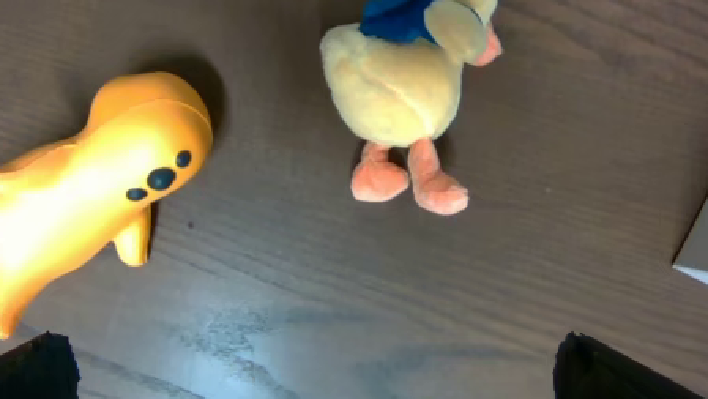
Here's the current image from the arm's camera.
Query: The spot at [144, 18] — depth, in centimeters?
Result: 28.9 centimeters or so.
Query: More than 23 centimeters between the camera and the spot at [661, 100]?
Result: yes
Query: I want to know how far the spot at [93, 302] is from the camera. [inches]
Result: It's about 11.5 inches away.
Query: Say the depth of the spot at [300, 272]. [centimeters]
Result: I'd estimate 30.4 centimeters.
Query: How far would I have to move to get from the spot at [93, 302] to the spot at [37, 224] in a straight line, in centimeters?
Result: Around 8.2 centimeters.
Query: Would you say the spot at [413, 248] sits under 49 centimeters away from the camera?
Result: yes
